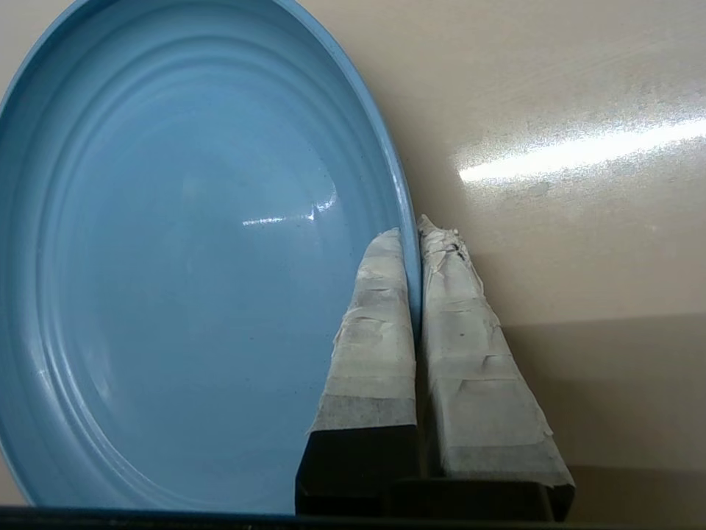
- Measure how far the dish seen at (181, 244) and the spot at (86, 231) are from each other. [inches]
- Between the dish seen at (181, 244) and the spot at (86, 231), the distance is 1.9 in.
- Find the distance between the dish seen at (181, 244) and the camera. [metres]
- The dish seen at (181, 244) appears at a camera distance of 0.198 m.
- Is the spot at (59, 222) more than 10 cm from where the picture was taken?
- Yes.
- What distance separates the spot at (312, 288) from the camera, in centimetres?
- The spot at (312, 288) lies at roughly 17.6 cm from the camera.
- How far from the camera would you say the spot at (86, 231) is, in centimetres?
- The spot at (86, 231) sits 21.2 cm from the camera.
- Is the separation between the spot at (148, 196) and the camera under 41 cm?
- Yes.
